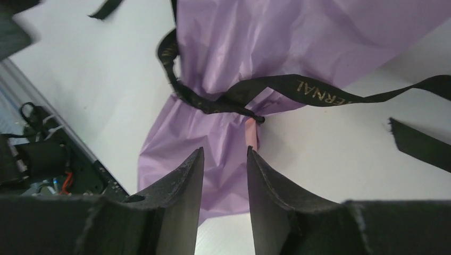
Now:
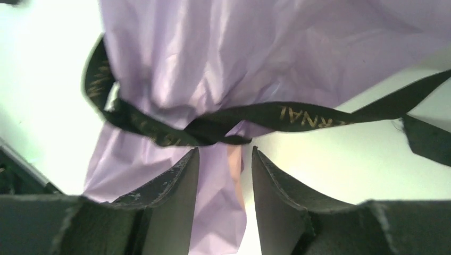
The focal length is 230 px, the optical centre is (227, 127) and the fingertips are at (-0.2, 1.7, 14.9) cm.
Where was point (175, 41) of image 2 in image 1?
[224, 46]
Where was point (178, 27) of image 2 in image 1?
[227, 36]
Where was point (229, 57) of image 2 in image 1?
[257, 58]
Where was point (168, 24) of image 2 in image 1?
[221, 34]
